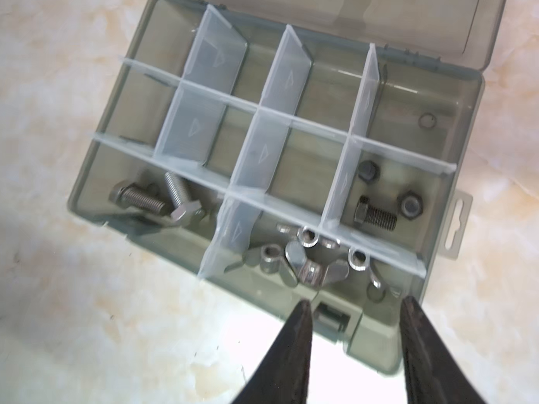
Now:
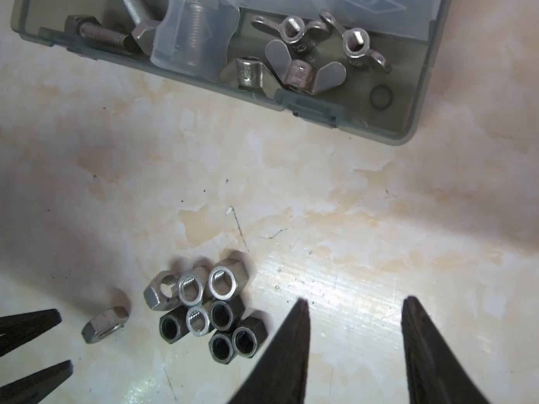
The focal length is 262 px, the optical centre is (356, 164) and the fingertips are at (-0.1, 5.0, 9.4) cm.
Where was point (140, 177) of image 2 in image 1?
[157, 325]
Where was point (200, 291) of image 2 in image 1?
out of view
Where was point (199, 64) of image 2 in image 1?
[232, 250]
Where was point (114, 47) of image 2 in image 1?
[150, 213]
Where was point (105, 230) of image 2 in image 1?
[115, 371]
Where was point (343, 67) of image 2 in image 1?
[347, 267]
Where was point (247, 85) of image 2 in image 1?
[267, 271]
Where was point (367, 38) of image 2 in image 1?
[367, 257]
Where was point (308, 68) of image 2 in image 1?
[319, 268]
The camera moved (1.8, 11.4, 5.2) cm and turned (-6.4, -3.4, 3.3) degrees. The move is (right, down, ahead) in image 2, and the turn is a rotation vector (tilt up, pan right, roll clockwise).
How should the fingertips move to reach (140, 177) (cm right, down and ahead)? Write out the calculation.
In image 1: (157, 325)
Lens distortion: small, but non-square pixels can throw off triangulation
Estimated depth ≈ 22.2 cm
Right of the camera = (x - centre x) * depth / focal length = (140 - 356) * 22.2 / 262 = -18.3 cm
Down from the camera = (y - centre y) * depth / focal length = (177 - 164) * 22.2 / 262 = 1.1 cm
From the fingertips = (right, down, depth) - fingertips = (-18.3, 1.1, 22.2) - (-0.1, 5.0, 9.4) = (-18.2, -3.9, 12.8) cm
Between the fingers? no
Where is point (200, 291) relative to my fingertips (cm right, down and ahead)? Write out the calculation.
In image 1: out of view, so can't triangulate
Estimated depth ≈ 19.2 cm
Right of the camera ≈ -11.4 cm
Down from the camera ≈ 8.8 cm
From the fingertips = (right, down, depth) - fingertips = (-11.4, 8.8, 19.2) - (-0.1, 5.0, 9.4) = (-11.3, 3.8, 9.8) cm
Between the fingers? no
